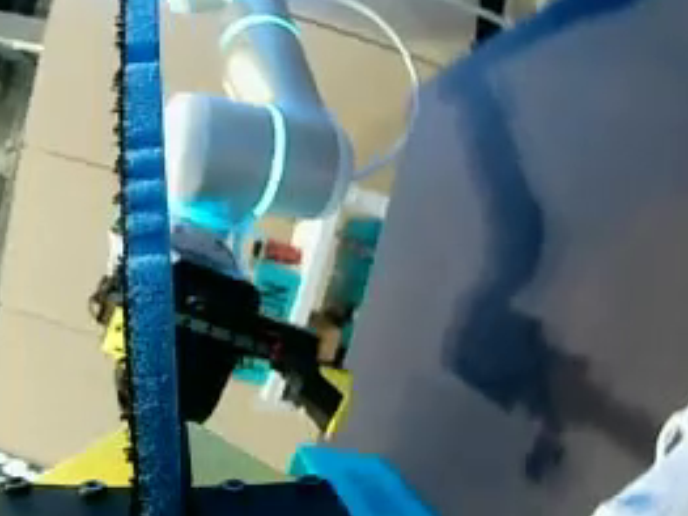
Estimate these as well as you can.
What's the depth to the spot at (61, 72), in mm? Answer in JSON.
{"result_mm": 1917}

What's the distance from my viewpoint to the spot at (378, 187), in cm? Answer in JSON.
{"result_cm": 221.5}

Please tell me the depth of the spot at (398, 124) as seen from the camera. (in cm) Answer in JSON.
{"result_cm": 226.6}

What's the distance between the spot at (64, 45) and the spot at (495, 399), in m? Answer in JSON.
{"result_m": 2.064}

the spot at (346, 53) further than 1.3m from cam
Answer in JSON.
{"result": true}

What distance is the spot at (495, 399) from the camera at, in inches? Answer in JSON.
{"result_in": 23.6}

